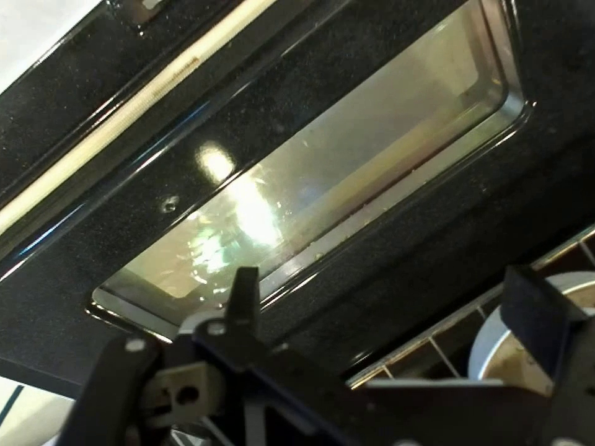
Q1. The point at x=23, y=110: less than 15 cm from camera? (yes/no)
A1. no

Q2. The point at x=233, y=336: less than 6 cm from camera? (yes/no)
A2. no

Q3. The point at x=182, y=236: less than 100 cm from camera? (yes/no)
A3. yes

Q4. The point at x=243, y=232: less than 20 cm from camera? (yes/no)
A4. no

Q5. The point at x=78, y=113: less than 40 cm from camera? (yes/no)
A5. yes

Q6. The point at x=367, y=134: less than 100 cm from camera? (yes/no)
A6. yes

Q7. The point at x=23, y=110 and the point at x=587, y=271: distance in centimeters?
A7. ~38.5 cm

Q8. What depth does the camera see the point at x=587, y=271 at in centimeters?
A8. ~29.2 cm

